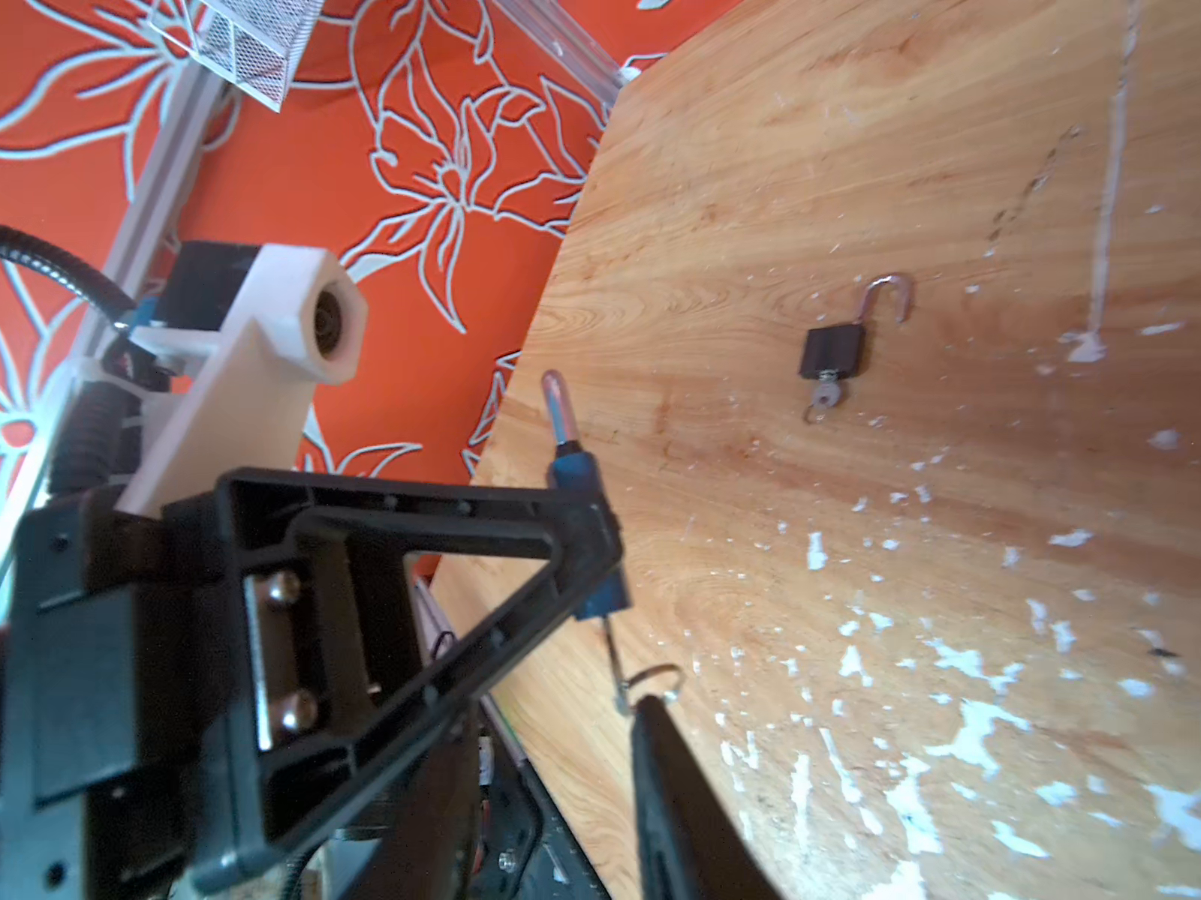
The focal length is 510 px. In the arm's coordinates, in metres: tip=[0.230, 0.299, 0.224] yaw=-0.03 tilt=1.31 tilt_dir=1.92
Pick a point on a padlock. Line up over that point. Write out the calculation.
Padlock: at (833, 345)
Going straight down, the gripper lands at: (994, 780)
Error right in the picture ~ 0.015 m, ignoring height (the point only appears left of the landing spot because of the viewpoint)
Error up in the picture ~ 0.203 m
Picture right, in the arm's axes = (cos(yaw), sin(yaw)) = (cos(-0.03), sin(-0.03)) = (1.000, -0.030)
Picture up, in the arm's axes = (-sin(yaw), cos(yaw)) = (0.030, 1.000)
Move = error right * picture right + error up * picture up = 0.015 * (1.000, -0.030) + 0.203 * (0.030, 1.000) = (0.021, 0.203) m
Target = tip + move = (0.230, 0.299) + (0.021, 0.203) = (0.251, 0.502) m
Distance to move = sqrt(0.021**2 + 0.203**2) = 0.204 m
Lined up before moving (within 0.02 m)? 0.204 >= 0.02, so no
